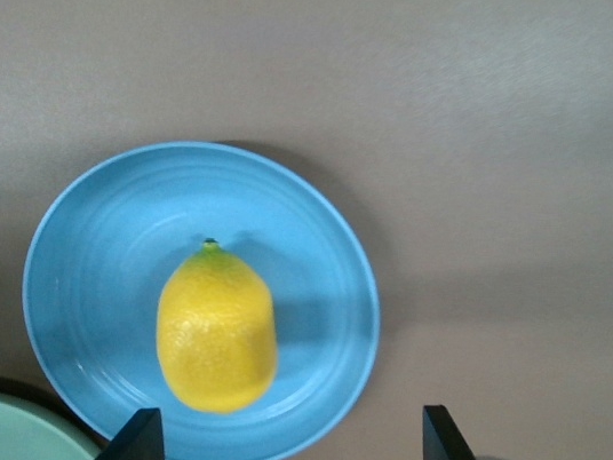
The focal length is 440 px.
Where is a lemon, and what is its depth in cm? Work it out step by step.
Pixel: (217, 341)
Edges: (216, 242), (216, 412)
Size in the image = 412 - 242 = 170 px
True size ~ 8.7 cm
Depth = focal length * true size / size in the image = 440 * 8.7 / 170 = 22.5 cm
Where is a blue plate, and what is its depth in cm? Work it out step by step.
Pixel: (126, 223)
Edges: (35, 232), (368, 377)
Size in the image = sqrt((368 - 35)**2 + (377 - 232)**2) = 363 px
True size ~ 19.4 cm
Depth = focal length * true size / size in the image = 440 * 19.4 / 363 = 23.5 cm
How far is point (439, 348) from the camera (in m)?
0.27
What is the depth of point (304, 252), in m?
0.25
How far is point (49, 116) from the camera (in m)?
0.24
